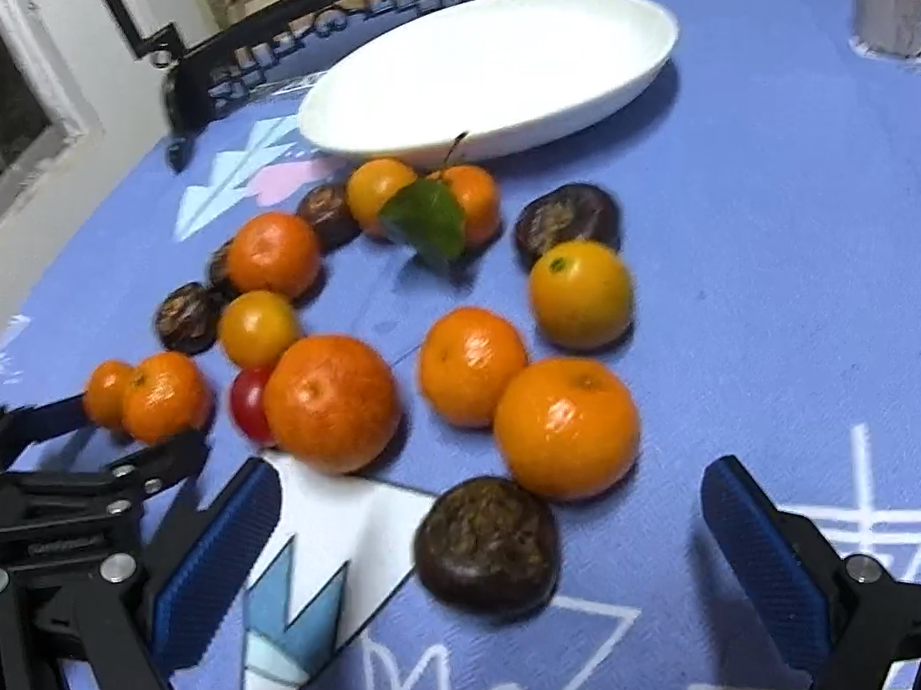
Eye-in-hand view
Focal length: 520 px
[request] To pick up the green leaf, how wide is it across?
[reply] 35mm
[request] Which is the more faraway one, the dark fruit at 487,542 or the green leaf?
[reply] the green leaf
